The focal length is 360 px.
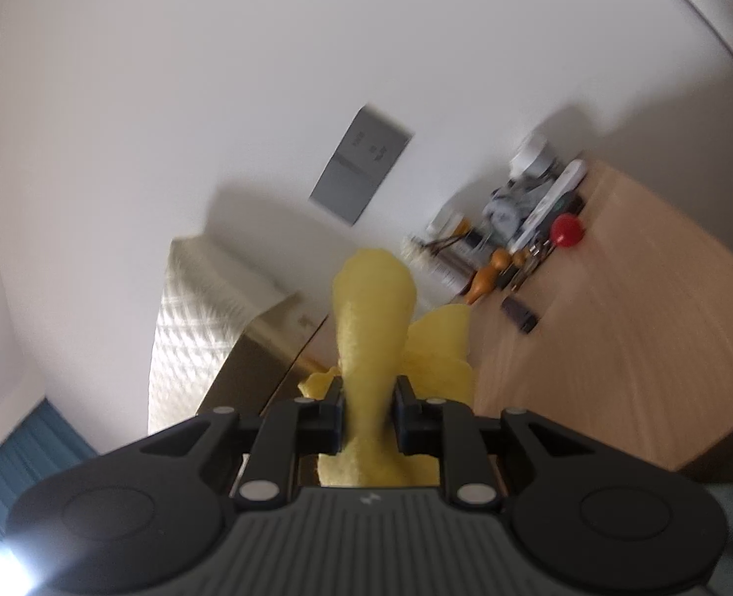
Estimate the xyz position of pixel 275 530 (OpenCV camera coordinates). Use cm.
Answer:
(-1.3, 3.3, 4.6)

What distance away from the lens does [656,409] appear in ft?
0.407

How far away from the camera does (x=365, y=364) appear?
0.124m

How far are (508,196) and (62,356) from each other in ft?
5.618

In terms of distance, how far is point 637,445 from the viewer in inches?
4.83

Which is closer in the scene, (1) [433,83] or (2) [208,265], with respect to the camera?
(1) [433,83]

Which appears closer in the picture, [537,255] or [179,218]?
[537,255]

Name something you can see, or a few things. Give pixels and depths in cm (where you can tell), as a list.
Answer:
- tin [257,354]
- grey socket [361,161]: 50.6 cm
- yellow cloth [371,325]: 13.3 cm

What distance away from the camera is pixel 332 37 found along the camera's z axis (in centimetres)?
42.7

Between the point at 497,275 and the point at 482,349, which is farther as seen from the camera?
the point at 497,275

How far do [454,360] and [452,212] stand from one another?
370 millimetres

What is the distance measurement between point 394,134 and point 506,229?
0.198m

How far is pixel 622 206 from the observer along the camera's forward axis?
24.8 cm

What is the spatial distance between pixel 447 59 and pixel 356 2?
0.151 metres

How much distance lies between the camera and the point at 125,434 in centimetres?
130.0

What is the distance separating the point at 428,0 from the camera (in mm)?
365

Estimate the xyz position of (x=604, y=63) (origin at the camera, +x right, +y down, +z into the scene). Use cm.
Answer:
(29.8, -29.5, 32.9)

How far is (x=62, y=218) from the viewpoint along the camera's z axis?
2.598ft
